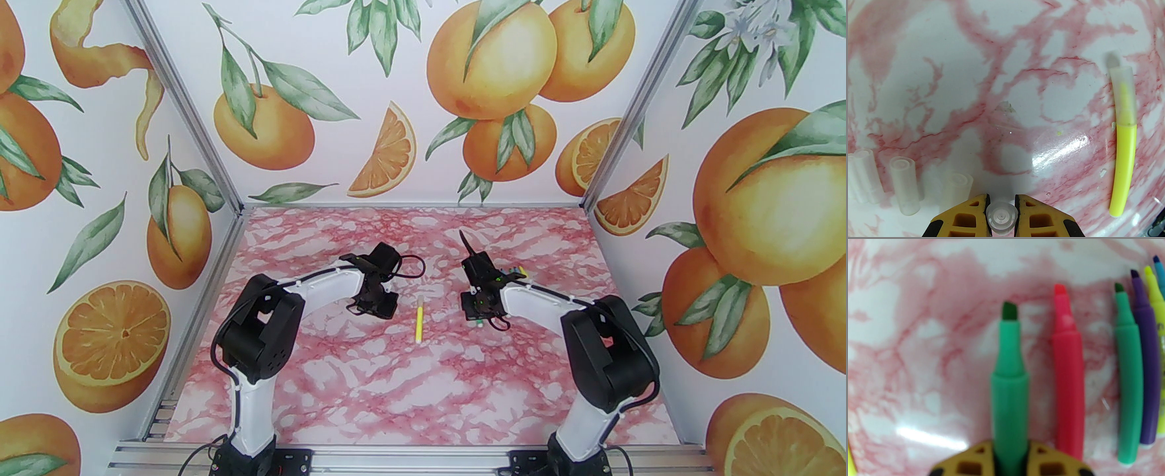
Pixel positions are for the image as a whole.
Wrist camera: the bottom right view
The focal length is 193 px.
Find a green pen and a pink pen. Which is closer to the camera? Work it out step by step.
Green pen: pixel (1010, 380), depth: about 6.6 cm
Pink pen: pixel (1068, 374), depth: about 9.0 cm
Comparison: 6.6 < 9.0
Closer to the camera: green pen
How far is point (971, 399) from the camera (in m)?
0.102
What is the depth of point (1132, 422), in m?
0.092
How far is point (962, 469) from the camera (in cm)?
6.7
